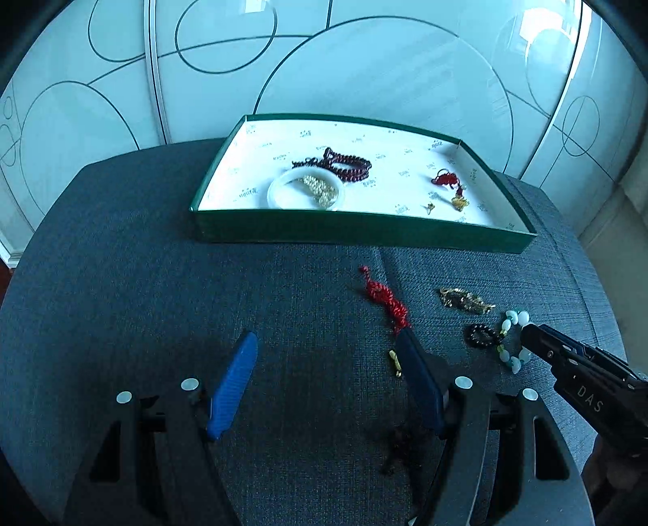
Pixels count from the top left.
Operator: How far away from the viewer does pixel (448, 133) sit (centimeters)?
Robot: 34.4 cm
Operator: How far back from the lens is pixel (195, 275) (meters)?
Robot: 0.164 m
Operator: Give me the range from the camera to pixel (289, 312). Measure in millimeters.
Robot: 156 mm
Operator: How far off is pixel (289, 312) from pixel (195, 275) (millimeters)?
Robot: 77 mm
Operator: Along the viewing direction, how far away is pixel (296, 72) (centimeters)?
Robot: 26.6 cm
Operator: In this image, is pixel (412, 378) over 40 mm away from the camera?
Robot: yes
